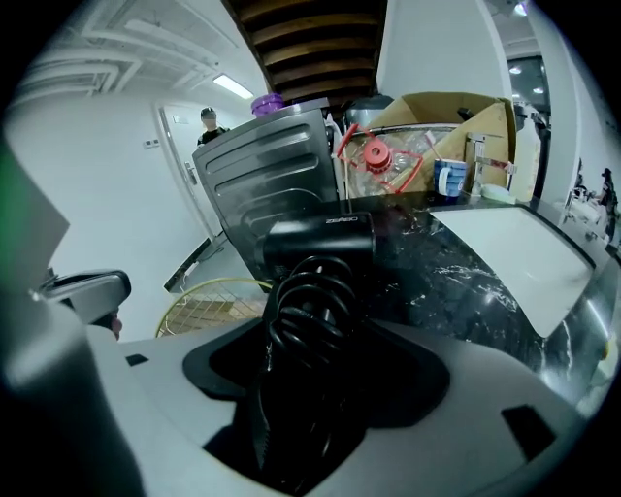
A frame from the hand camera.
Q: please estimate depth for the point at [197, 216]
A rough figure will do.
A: It's 1.67 meters away.
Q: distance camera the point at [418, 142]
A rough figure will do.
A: The depth is 0.42 meters.
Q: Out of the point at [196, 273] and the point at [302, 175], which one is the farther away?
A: Farther: the point at [196, 273]
